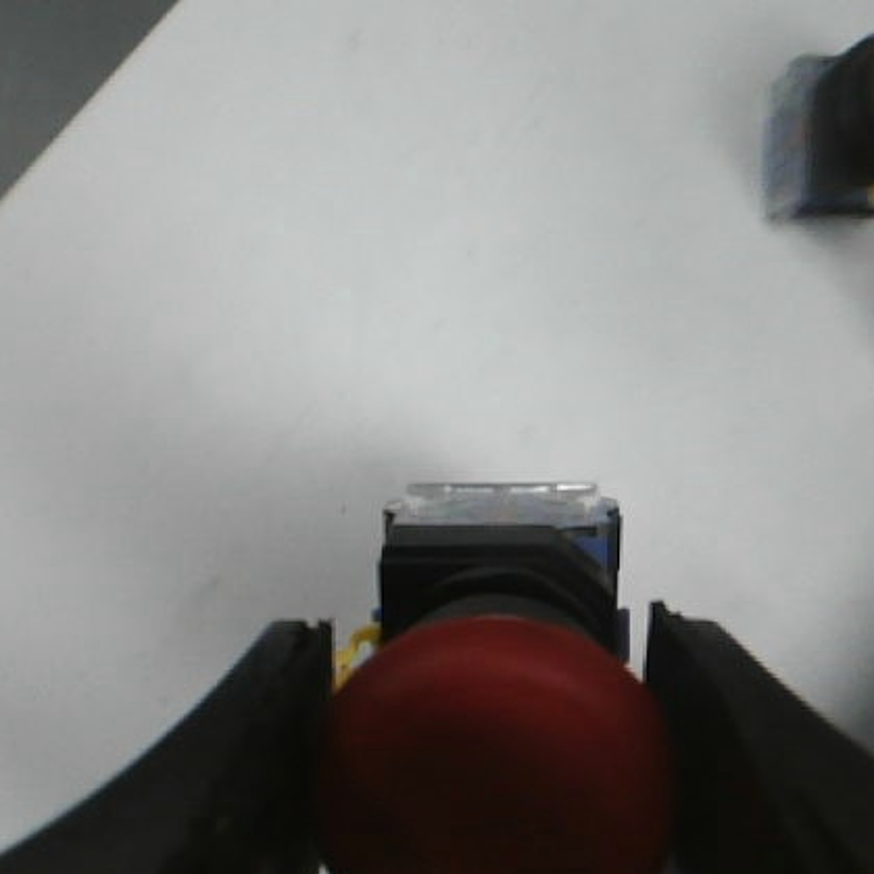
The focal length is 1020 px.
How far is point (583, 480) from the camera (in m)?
0.26
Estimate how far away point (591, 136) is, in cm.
25.7
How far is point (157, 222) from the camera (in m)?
0.24
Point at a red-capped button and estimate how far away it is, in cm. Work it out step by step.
Position in the image: (495, 781)
Edge pixels: (318, 792), (670, 792)
Size in the image = 670 - 318 = 352 px
Physical size ≈ 3.5 cm
Distance = focal length · physical size / size in the image = 1020 · 3.5 / 352 = 10.1 cm
